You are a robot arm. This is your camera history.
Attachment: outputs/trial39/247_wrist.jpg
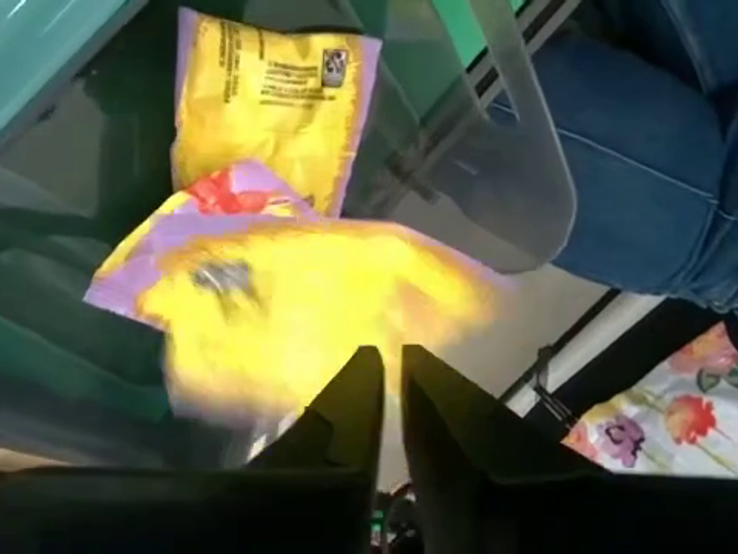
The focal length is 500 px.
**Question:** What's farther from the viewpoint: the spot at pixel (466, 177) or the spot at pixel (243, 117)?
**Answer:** spot at pixel (466, 177)

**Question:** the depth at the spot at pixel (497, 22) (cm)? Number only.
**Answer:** 12.7

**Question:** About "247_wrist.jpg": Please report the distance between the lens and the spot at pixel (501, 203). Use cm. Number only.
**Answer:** 18.4

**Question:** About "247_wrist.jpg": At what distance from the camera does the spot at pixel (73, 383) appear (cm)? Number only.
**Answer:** 20.9

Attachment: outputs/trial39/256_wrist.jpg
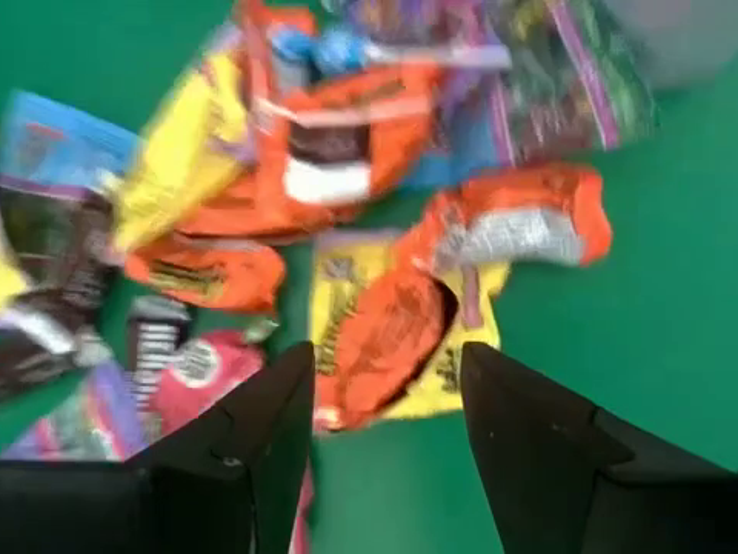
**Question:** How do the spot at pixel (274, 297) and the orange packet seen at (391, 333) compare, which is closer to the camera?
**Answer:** orange packet seen at (391, 333)

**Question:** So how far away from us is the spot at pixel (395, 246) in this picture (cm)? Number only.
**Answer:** 19.3

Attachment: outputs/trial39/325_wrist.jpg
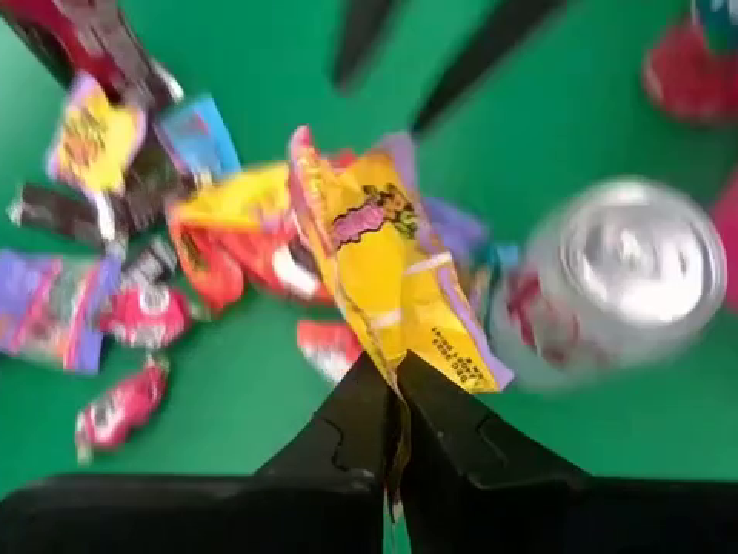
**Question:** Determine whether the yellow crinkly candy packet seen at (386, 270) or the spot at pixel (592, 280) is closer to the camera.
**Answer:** yellow crinkly candy packet seen at (386, 270)

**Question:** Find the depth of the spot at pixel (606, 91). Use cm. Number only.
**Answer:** 35.0

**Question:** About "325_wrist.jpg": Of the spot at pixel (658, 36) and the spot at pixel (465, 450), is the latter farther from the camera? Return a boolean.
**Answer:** False

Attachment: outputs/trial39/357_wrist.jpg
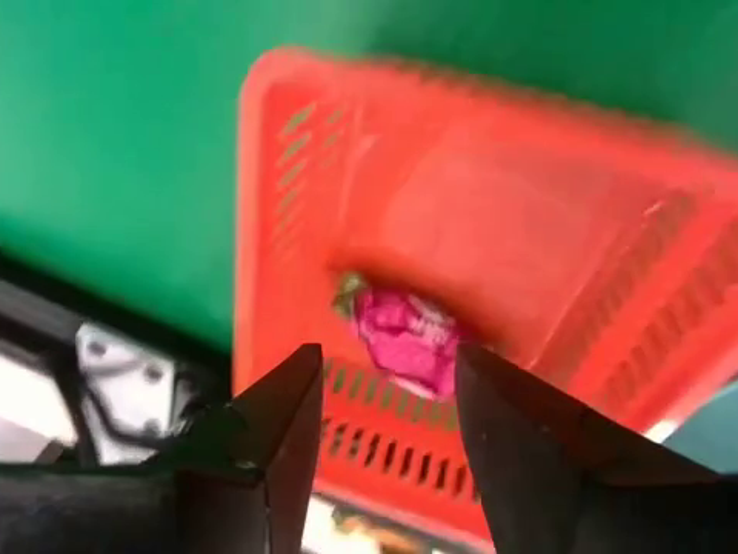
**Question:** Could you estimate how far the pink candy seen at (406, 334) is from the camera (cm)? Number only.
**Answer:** 18.4

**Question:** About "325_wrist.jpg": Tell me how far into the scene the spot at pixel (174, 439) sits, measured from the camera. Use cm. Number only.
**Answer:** 27.5

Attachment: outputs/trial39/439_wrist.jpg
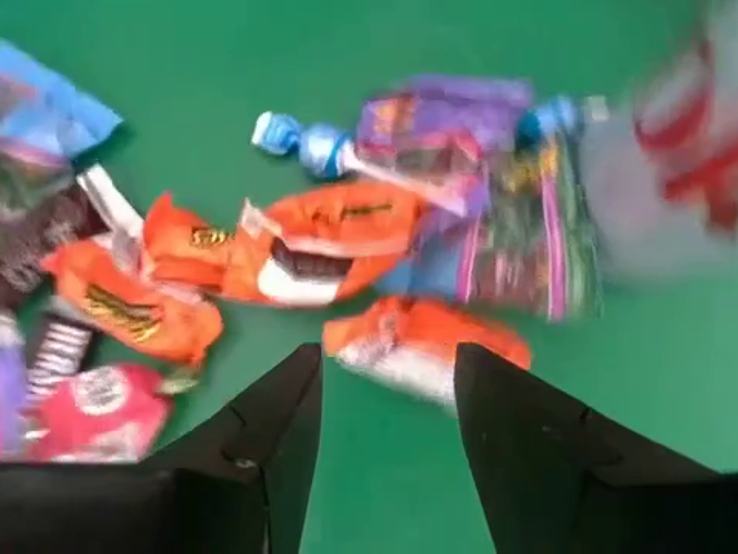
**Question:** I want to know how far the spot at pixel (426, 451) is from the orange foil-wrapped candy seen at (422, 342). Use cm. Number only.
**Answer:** 4.7

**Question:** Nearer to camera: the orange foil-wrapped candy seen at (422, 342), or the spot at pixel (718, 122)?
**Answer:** spot at pixel (718, 122)

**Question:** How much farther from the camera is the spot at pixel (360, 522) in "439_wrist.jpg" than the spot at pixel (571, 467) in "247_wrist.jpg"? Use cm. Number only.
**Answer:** 13.2

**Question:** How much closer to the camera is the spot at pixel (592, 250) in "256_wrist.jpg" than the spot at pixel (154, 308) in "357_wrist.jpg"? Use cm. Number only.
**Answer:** 5.1

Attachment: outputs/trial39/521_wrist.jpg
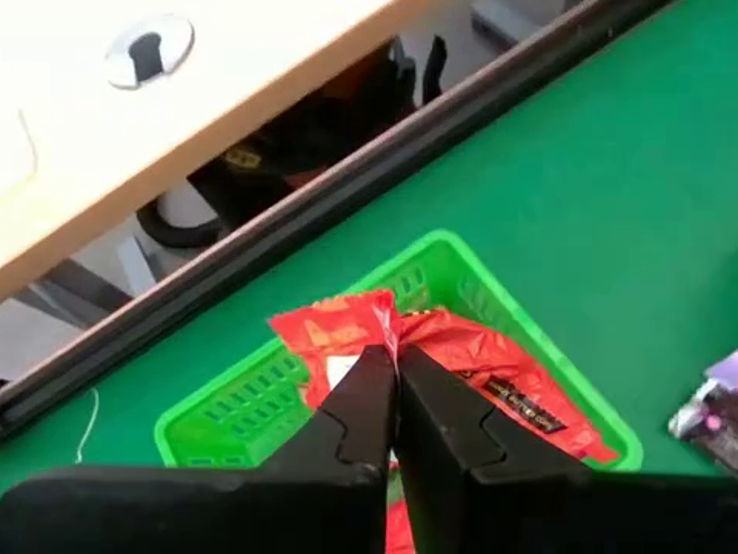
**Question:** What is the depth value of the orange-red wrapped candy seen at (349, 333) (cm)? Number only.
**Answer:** 11.7

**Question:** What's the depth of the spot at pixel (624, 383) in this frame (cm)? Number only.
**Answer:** 23.3

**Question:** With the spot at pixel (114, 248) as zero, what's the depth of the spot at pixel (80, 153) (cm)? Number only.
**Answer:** -89.1

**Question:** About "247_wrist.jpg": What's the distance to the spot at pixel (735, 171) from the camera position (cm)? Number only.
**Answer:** 50.1

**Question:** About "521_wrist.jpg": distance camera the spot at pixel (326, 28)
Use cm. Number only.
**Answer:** 33.3

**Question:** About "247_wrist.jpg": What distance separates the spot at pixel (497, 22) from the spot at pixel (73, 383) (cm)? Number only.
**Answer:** 21.4

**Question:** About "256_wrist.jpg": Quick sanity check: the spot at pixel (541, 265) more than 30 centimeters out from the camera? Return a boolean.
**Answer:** False

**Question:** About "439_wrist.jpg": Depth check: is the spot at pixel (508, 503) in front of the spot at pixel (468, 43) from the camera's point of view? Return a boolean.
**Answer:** True

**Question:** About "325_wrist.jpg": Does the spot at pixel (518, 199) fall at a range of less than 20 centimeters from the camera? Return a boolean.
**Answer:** False

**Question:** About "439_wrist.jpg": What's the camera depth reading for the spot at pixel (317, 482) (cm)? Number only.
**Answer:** 19.3

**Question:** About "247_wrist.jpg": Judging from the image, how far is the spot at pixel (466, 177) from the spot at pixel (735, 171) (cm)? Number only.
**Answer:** 43.7

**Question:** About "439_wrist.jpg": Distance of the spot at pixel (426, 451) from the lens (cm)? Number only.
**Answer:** 19.8

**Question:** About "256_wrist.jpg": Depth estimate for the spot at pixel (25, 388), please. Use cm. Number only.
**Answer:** 20.4

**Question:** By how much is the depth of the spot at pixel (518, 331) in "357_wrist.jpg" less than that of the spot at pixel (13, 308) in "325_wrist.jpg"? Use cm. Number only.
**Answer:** 9.8

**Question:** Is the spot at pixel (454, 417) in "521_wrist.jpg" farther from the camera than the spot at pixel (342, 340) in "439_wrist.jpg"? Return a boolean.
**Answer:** False

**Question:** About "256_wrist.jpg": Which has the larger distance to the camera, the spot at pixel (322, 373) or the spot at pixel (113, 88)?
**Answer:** spot at pixel (113, 88)

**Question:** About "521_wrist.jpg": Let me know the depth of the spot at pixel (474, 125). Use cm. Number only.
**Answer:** 30.0

